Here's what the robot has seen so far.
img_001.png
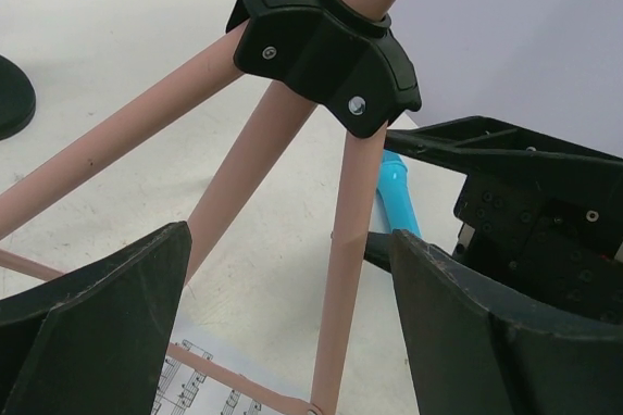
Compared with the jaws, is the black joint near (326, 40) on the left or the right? right
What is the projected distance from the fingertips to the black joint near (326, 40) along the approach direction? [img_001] 1.9in
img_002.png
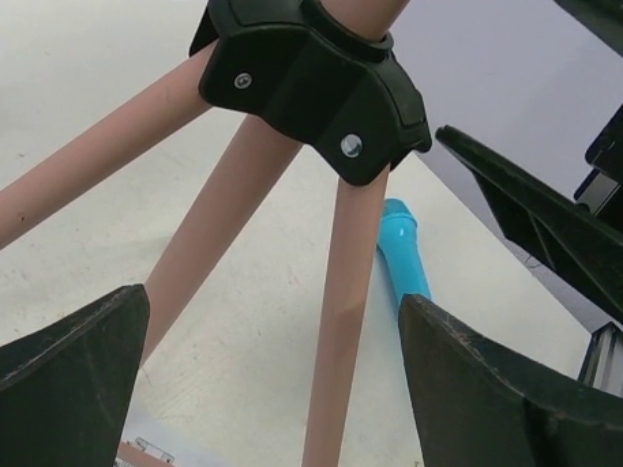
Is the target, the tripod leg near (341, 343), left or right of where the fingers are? right
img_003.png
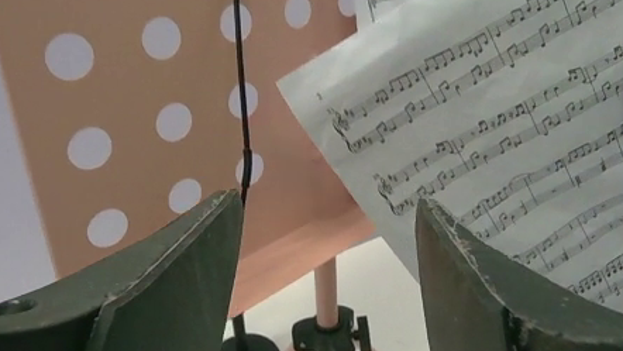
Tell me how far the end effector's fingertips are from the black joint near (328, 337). 14.5in
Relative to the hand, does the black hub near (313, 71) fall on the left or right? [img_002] right
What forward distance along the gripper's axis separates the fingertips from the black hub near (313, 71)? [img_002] 1.2in
